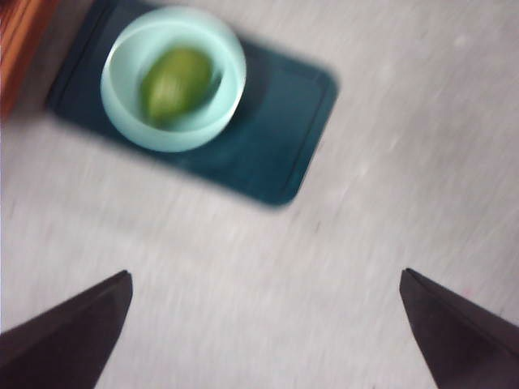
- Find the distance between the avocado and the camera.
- About 0.330 m.
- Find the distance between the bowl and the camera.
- About 0.328 m.
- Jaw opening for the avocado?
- About 0.056 m.
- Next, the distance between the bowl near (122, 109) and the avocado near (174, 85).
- About 0.051 m.
